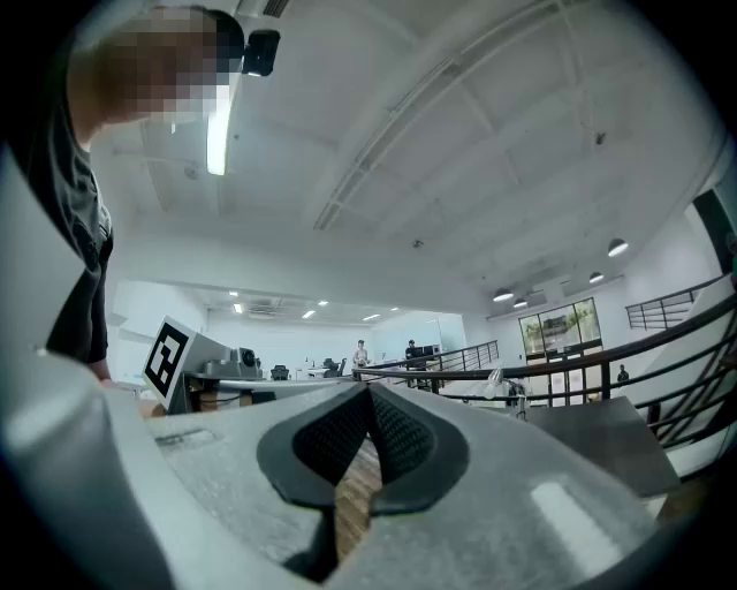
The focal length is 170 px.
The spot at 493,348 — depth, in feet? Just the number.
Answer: 17.4
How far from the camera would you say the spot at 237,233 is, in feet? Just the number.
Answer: 7.0
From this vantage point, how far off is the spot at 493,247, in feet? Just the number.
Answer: 12.3
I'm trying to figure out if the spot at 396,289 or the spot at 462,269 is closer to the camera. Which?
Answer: spot at 396,289
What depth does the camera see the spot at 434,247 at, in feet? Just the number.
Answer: 12.6
